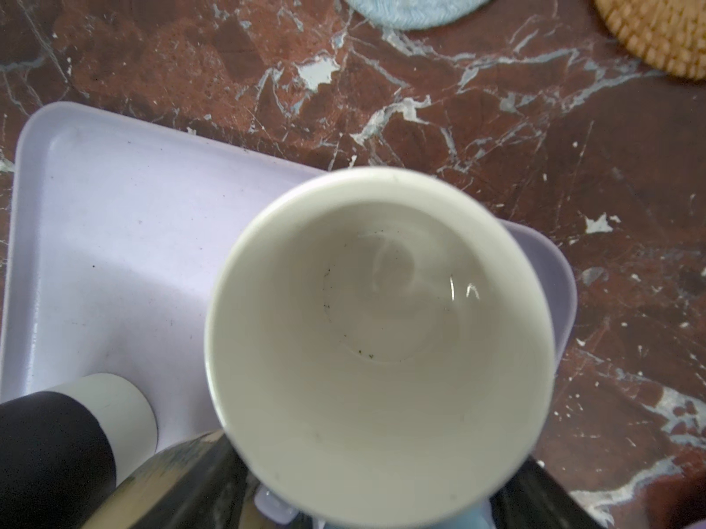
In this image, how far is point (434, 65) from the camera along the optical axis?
0.147 metres

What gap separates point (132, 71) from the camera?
0.176m

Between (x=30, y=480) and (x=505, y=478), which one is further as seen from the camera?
(x=30, y=480)

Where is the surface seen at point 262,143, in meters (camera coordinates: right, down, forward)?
(-0.049, -0.062, 0.166)

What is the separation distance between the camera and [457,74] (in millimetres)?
145

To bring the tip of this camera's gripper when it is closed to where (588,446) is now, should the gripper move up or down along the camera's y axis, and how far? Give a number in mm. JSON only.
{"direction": "down", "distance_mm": 37}

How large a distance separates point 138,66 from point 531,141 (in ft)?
0.711

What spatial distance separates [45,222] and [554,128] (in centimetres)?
29.3

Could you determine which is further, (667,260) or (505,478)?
(667,260)

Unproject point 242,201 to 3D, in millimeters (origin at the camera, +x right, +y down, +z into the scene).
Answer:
(-61, -32, 167)

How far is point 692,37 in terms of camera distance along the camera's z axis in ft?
0.402

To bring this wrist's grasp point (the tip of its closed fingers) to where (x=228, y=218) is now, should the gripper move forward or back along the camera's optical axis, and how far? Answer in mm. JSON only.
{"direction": "forward", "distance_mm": 76}

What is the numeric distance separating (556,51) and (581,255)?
9.0 cm

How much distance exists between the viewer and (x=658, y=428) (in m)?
0.144

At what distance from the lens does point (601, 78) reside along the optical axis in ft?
0.442

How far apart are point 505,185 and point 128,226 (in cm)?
21.3

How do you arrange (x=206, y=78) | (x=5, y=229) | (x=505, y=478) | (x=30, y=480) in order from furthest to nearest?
(x=5, y=229)
(x=206, y=78)
(x=30, y=480)
(x=505, y=478)

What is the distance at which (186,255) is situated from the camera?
17.7 centimetres

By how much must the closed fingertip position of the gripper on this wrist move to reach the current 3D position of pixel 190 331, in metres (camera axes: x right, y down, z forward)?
(-0.098, -0.014, 0.088)

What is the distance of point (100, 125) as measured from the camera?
0.576 feet

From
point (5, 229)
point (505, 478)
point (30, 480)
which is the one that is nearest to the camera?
point (505, 478)

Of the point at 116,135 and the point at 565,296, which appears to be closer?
the point at 565,296

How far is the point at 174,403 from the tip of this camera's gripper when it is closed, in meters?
0.150

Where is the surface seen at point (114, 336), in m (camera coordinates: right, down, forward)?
(-0.149, 0.043, 0.192)

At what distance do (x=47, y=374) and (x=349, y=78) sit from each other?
0.260m

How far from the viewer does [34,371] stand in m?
0.205

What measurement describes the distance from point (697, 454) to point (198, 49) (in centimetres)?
32.4
